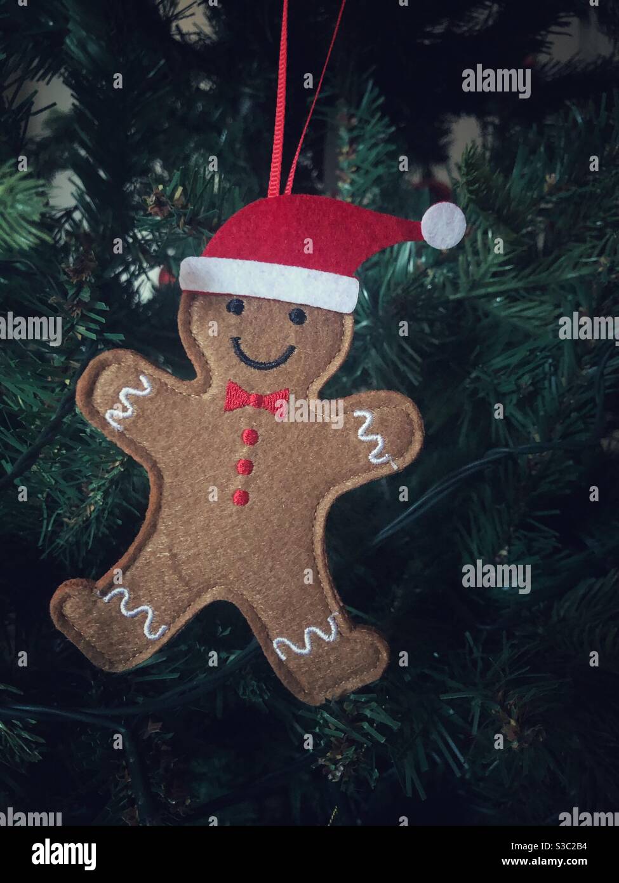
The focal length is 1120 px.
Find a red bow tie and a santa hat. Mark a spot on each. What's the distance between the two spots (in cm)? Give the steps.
Red bow tie: at (252, 398), depth ≈ 28.3 cm
Santa hat: at (309, 247), depth ≈ 28.0 cm
Offset in the image plane ≈ 4.0 cm
Depth offset = 28.3 - 28.0 = 0.3 cm
Straight-line distance = √(offset in the image plane² + depth offset²) = √(4.0² + 0.3²) = 4.0 cm
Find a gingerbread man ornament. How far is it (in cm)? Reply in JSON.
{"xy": [246, 446], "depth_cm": 28.5}
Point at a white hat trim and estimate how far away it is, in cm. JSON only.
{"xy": [268, 283], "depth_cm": 27.9}
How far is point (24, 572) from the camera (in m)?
0.296
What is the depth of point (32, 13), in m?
0.278
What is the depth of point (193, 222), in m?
0.277
